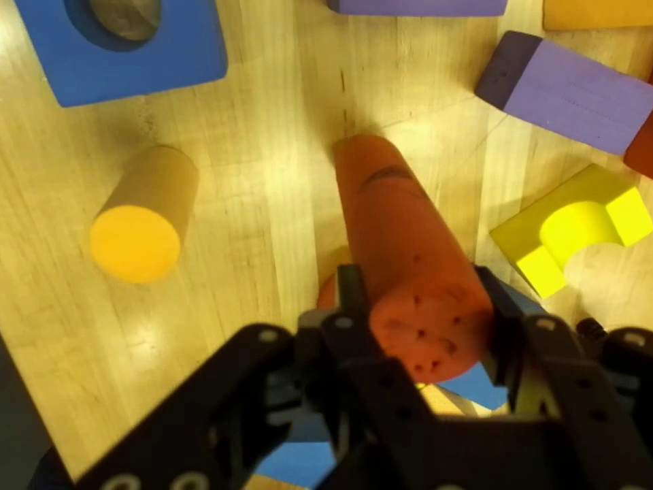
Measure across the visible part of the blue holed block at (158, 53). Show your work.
True size ≈ 7.7 cm
Edges: (36, 53), (225, 53)
Apparent size = 225 − 36 = 189 px
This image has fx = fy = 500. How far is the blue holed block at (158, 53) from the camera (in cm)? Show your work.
Depth = focal length × true size / apparent size = 500 × 7.7 / 189 = 20.4 cm
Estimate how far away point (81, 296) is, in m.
0.307
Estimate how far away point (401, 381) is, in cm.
9.5
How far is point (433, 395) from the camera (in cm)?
33.3
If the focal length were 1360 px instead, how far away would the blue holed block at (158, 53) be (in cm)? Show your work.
Depth = focal length × true size / apparent size = 1360 × 7.7 / 189 = 55.4 cm
